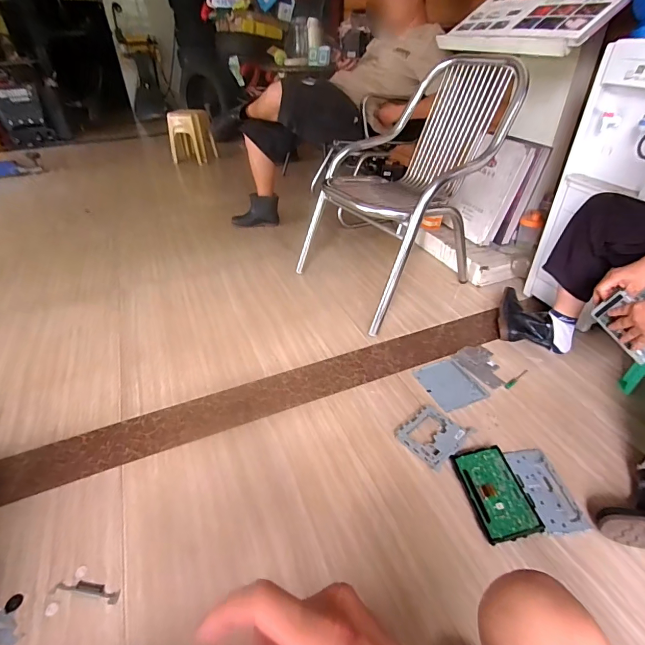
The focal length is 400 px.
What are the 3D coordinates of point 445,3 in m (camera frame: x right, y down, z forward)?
(0.510, -1.325, 1.644)

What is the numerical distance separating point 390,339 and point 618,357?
2.135 feet

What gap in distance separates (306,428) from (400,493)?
0.939ft

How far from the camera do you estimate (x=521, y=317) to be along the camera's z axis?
126.6 cm

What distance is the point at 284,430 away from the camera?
1.027m

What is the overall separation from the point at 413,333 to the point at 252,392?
1.866ft

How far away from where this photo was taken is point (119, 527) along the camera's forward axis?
83.7 cm

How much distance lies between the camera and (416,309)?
1.405 m

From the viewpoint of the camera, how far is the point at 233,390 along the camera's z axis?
1147mm

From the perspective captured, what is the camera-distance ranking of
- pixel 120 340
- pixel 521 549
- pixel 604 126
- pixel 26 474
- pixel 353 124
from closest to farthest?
pixel 521 549, pixel 26 474, pixel 604 126, pixel 120 340, pixel 353 124

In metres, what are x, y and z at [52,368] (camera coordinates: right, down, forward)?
(-0.840, 0.144, 1.232)

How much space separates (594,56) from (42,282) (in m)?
2.197

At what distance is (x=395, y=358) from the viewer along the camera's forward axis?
1.259 m

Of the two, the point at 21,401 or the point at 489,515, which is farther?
the point at 21,401

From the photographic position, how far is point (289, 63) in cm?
221.9

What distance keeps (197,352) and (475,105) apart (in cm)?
127.6

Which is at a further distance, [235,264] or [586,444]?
[235,264]

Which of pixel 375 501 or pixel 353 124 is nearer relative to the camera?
pixel 375 501

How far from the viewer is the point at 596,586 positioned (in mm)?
723

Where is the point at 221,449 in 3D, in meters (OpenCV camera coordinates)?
(-0.251, 0.315, 0.980)

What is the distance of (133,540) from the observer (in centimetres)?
81.6

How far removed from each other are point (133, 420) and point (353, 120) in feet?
4.667

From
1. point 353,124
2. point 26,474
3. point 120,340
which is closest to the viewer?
point 26,474
